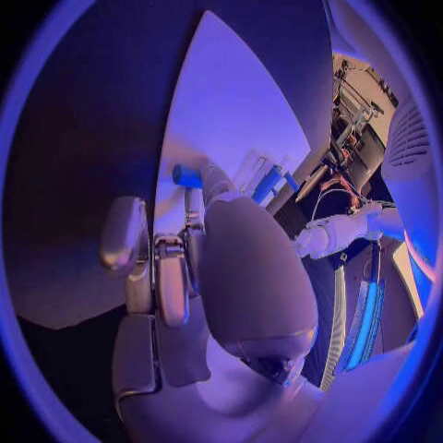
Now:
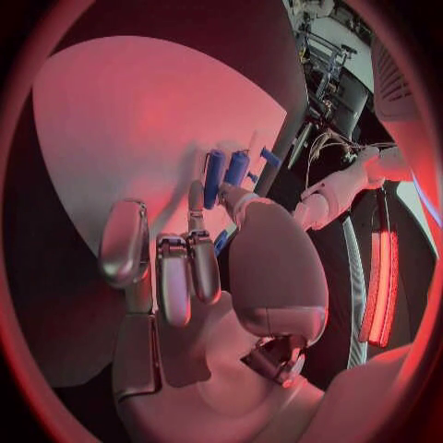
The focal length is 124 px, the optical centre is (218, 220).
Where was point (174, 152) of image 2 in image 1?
[241, 144]
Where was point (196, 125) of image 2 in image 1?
[258, 133]
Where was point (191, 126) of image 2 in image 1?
[256, 132]
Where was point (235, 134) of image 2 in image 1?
[275, 151]
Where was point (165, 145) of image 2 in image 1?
[239, 135]
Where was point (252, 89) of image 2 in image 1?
[294, 124]
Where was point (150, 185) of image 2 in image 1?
[219, 157]
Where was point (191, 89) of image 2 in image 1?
[266, 108]
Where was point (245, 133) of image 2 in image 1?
[280, 153]
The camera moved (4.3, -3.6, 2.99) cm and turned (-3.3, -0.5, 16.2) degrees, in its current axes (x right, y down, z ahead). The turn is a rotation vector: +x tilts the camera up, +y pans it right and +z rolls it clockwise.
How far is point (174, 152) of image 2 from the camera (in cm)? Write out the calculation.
Same point in image 1: (241, 144)
Lens distortion: too large to triangulate
Depth ≈ 9.6 cm
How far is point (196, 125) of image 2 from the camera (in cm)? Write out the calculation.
Same point in image 1: (258, 133)
Lens distortion: too large to triangulate
Depth ≈ 9.6 cm
